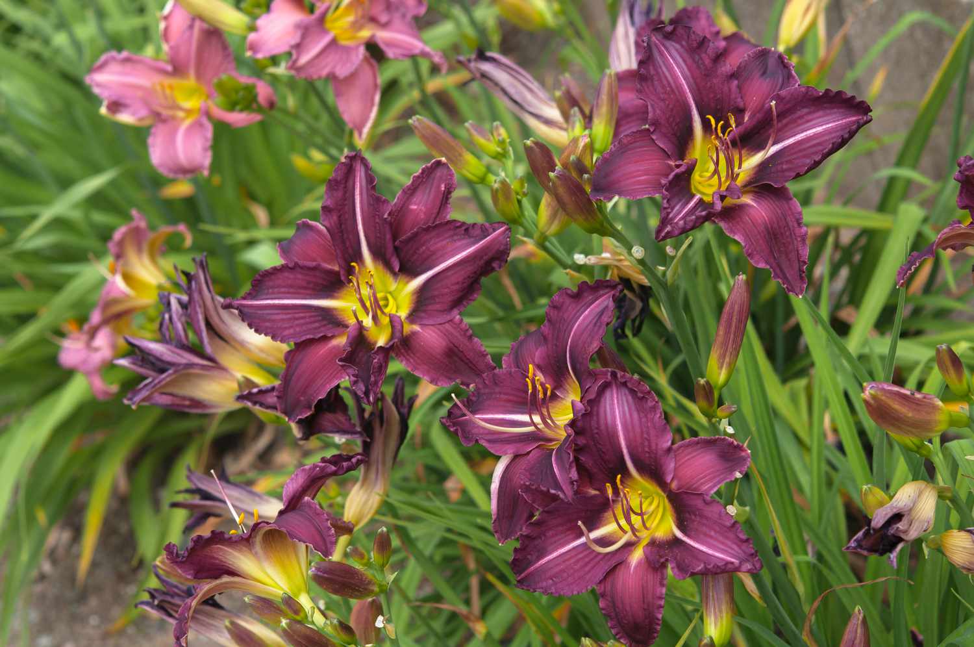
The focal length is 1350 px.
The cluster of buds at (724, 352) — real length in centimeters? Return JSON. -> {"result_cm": 6.5}
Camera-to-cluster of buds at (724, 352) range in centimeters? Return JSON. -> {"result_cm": 61.3}
